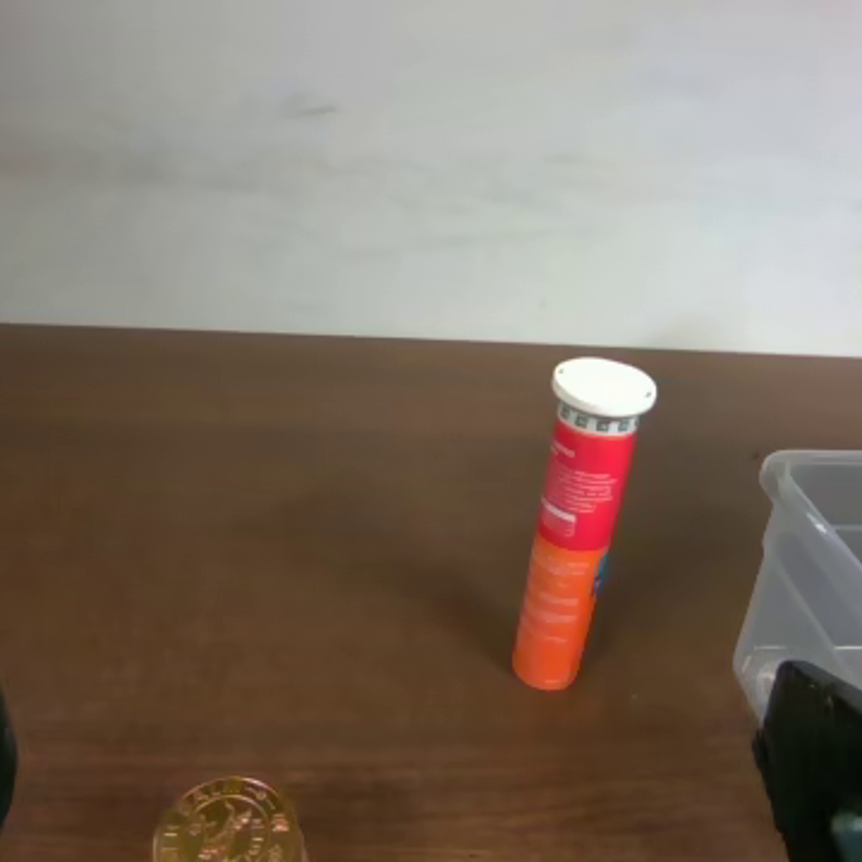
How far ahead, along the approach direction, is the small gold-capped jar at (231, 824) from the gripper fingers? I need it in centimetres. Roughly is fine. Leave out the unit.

10

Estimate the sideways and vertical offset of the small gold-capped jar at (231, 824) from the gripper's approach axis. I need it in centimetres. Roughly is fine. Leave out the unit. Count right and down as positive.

[-5, 16]

